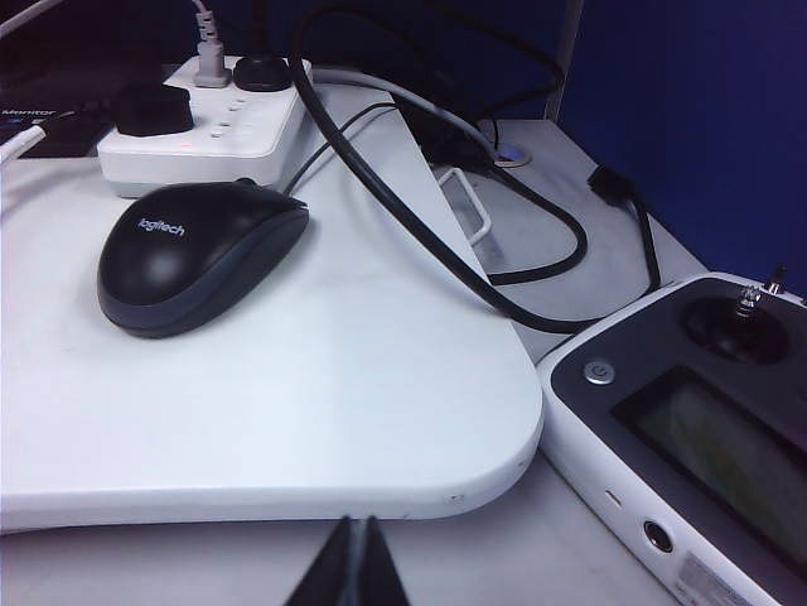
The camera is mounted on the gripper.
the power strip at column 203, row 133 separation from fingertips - 27 cm
